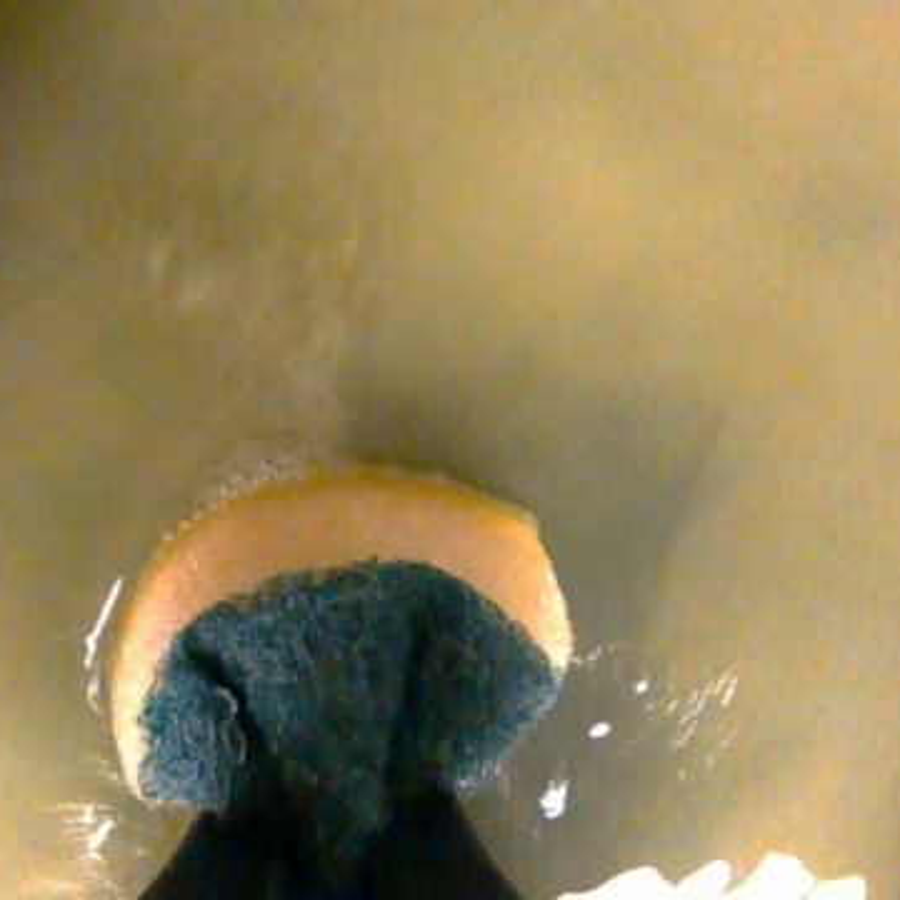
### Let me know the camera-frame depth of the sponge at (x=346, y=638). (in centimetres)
7.8 cm.

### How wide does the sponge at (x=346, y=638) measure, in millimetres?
43 mm.

